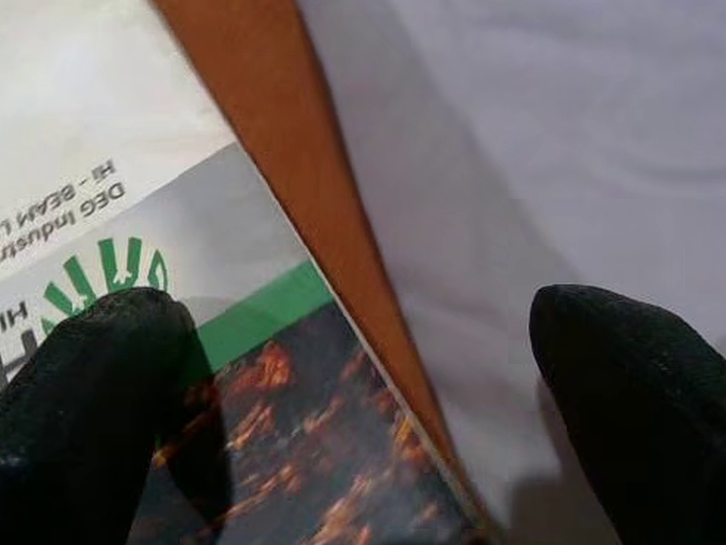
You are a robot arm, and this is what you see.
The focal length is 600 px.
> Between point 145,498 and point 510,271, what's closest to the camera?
Point 145,498.
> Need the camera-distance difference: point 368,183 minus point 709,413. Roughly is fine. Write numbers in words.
One hundred five millimetres.
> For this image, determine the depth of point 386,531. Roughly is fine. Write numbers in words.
Ninety-five millimetres.
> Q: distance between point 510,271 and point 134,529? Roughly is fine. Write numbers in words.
One hundred five millimetres.
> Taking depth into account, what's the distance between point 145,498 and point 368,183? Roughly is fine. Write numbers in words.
One hundred seven millimetres.
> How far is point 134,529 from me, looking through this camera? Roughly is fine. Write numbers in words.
Eighty-nine millimetres.
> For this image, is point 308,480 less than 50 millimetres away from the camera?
No.
